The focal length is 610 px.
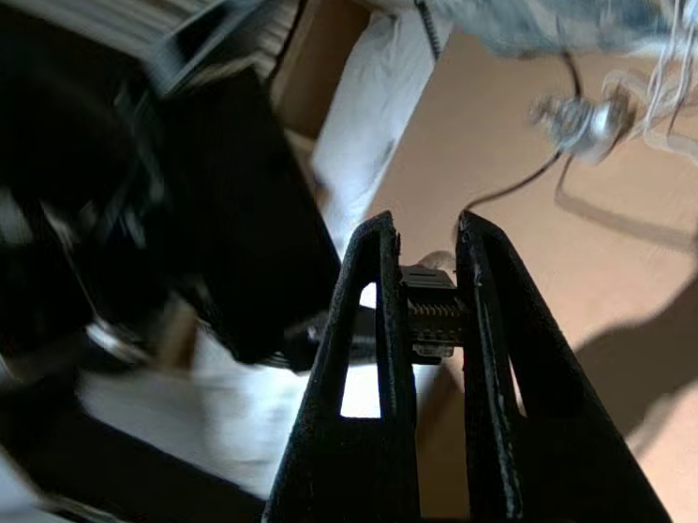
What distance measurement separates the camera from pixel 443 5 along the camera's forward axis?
0.736 m

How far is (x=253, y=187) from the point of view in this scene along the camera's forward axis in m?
0.232

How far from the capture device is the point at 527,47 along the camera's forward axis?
739 mm

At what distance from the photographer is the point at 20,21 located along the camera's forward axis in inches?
86.38

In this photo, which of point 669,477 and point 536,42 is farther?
point 536,42

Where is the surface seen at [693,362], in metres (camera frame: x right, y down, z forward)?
(0.259, 0.076, 0.446)

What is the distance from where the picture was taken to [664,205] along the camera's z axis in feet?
1.706

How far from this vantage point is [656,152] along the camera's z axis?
54.9 cm

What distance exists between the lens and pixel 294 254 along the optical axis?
240 millimetres

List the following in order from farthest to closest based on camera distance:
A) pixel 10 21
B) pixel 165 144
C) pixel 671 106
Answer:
pixel 10 21 → pixel 671 106 → pixel 165 144

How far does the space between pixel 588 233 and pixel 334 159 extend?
5.859 feet

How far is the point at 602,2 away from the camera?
1.927 feet

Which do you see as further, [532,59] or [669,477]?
[532,59]

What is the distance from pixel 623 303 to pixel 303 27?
6.721ft

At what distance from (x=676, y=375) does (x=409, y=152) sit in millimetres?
752

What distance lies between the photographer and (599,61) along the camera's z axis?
2.183 feet

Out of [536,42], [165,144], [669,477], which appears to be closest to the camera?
[165,144]

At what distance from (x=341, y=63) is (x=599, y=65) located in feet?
6.421

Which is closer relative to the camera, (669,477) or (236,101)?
(236,101)

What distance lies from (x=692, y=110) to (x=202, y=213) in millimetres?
477

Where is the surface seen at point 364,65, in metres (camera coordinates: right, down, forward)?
(0.057, -0.728, 2.249)

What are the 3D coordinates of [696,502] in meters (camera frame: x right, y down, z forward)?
(0.242, 0.168, 0.412)

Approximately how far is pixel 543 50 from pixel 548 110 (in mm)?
133
